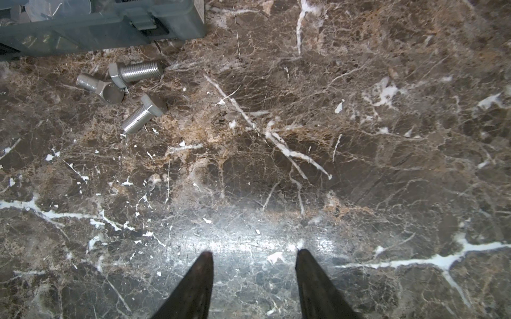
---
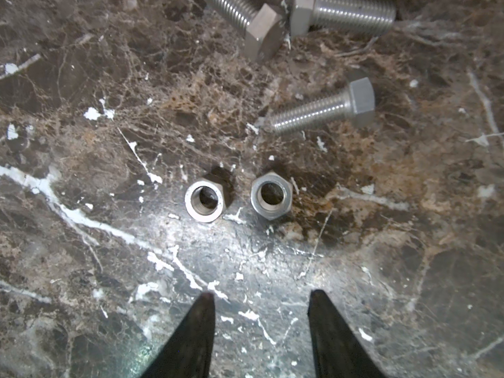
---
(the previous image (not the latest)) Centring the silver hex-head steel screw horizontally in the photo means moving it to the right.
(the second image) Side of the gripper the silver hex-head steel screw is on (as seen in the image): right
